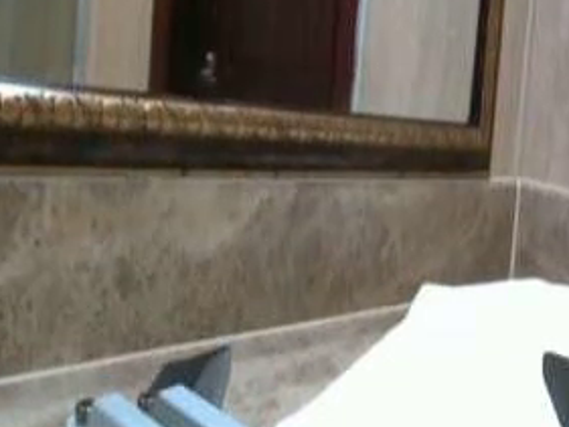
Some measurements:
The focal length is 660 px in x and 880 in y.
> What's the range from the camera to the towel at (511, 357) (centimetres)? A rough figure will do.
56 cm
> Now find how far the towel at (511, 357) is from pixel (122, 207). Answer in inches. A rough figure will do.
14 in
